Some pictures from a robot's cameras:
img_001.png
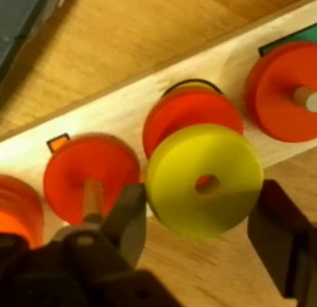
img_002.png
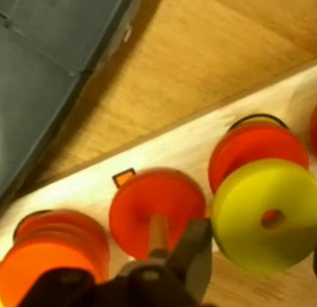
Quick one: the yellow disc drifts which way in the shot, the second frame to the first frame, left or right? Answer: left
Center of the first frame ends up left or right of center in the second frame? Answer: right
